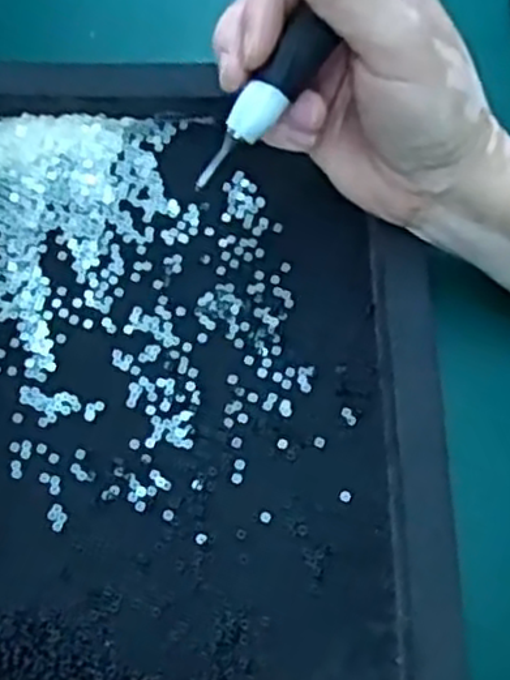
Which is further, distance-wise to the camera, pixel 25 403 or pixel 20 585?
pixel 25 403

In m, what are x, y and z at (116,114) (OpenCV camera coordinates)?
(-0.063, -0.100, 0.416)

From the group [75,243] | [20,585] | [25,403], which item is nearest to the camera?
[20,585]

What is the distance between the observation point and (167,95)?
411 millimetres

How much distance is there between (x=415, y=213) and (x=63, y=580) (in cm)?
19.4

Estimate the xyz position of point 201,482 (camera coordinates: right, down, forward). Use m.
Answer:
(-0.021, 0.055, 0.341)

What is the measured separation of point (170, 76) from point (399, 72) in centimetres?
13.1

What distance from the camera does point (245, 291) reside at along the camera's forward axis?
0.38 metres

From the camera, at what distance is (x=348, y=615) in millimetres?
320

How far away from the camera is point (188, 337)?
1.214 ft

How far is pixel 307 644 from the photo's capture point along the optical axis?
314mm

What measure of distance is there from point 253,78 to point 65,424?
0.15 m

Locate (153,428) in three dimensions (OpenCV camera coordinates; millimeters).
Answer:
(-40, 35, 350)

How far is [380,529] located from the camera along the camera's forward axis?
0.33m

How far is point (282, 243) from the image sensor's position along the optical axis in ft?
1.29

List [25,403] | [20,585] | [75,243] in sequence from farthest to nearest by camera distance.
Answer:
[75,243] → [25,403] → [20,585]

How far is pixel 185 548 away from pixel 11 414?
0.294 feet

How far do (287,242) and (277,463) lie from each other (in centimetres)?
10.1

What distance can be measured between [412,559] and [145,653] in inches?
4.02

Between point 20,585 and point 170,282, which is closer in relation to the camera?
point 20,585

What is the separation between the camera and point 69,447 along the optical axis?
0.35m

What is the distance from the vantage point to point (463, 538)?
1.248 ft
